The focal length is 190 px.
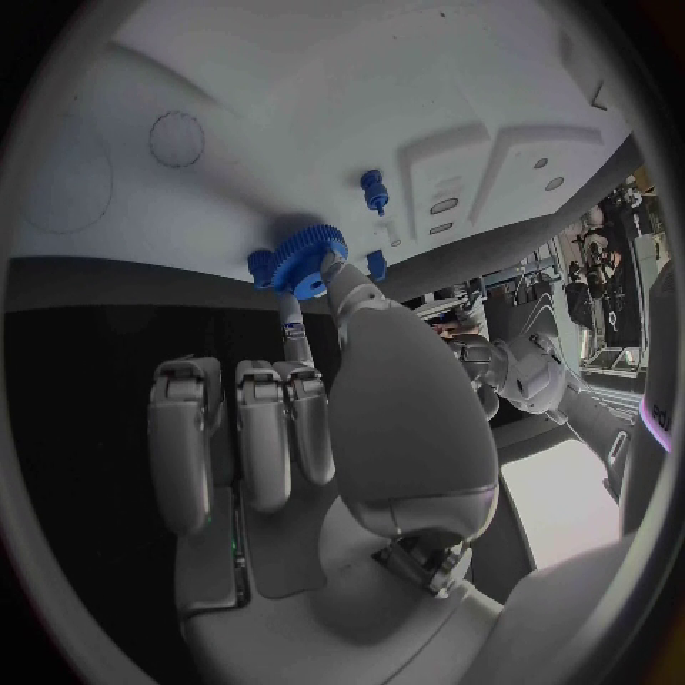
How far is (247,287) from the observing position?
0.216 meters

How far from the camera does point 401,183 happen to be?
0.353ft

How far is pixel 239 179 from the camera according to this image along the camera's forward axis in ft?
0.245

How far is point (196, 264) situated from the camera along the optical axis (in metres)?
0.125

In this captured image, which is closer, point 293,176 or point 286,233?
point 293,176

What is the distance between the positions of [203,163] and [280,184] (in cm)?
4.2

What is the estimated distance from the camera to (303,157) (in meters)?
0.077

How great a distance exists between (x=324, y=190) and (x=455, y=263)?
0.334m

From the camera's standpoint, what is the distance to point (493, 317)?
109.3 cm

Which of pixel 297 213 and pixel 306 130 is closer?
pixel 306 130

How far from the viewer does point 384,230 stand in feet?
0.543

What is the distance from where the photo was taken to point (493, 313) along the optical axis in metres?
1.094

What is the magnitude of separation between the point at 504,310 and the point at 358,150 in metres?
1.506

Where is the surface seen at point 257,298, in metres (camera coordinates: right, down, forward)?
(-0.113, -0.050, 0.259)

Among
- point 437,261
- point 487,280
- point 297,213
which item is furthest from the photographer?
point 487,280

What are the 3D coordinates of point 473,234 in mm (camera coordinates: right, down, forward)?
(178, -113, 200)

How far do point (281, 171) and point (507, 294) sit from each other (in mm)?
1561
